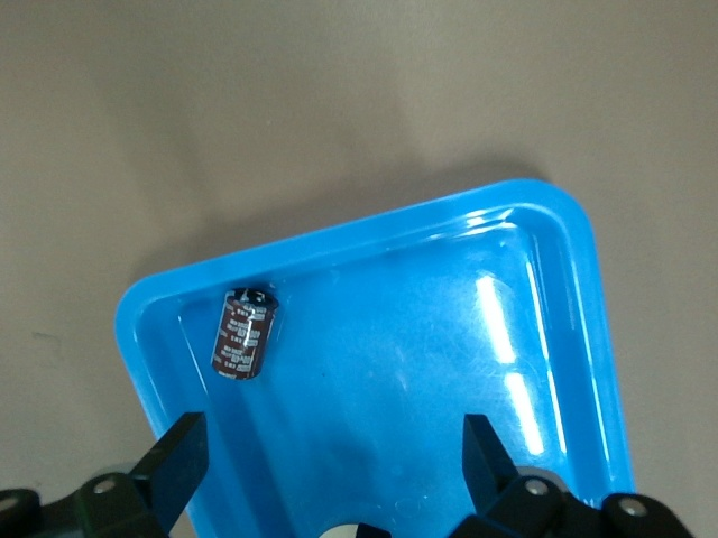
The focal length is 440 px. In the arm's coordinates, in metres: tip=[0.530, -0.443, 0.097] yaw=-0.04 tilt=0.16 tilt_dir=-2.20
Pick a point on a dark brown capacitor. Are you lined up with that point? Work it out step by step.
Dark brown capacitor: at (245, 333)
Spot straight below the gripper: (360, 339)
Offset right in the image ≈ -0.061 m
Offset up in the image ≈ 0.014 m
Image right, in the arm's axes = (cos(yaw), sin(yaw)) = (cos(-0.04), sin(-0.04)) = (0.999, -0.040)
Image up, in the arm's axes = (-sin(yaw), cos(yaw)) = (0.040, 0.999)
Move = offset right * image right + offset up * image up = -0.061 * (0.999, -0.040) + 0.014 * (0.040, 0.999) = (-0.060, 0.016) m
Target = tip + move = (0.530, -0.443) + (-0.060, 0.016) = (0.470, -0.427) m
Length of the move = sqrt((-0.060)^2 + 0.016^2) = 0.062 m
Lined up (within 0.02 m)? 0.062 >= 0.02, so no
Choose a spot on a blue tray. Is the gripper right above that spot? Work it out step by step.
Blue tray: at (561, 336)
Spot straight below the gripper: (360, 339)
Offset right in the image ≈ 0.113 m
Offset up in the image ≈ 0.008 m
Image right, in the arm's axes = (cos(yaw), sin(yaw)) = (cos(-0.04), sin(-0.04)) = (0.999, -0.040)
Image up, in the arm's axes = (-sin(yaw), cos(yaw)) = (0.040, 0.999)
Move = offset right * image right + offset up * image up = 0.113 * (0.999, -0.040) + 0.008 * (0.040, 0.999) = (0.113, 0.003) m
Target = tip + move = (0.530, -0.443) + (0.113, 0.003) = (0.643, -0.440) m
Length of the move = sqrt(0.113^2 + 0.003^2) = 0.113 m
Lined up (within 0.02 m)? 0.113 >= 0.02, so no
